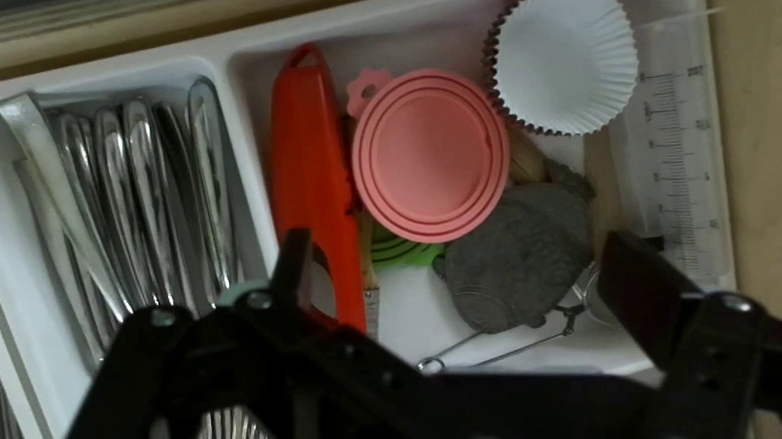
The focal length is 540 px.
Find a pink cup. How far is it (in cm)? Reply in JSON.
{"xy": [431, 142], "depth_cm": 28.5}
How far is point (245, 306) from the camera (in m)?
0.112
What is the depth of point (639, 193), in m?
0.302
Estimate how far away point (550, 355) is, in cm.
31.5
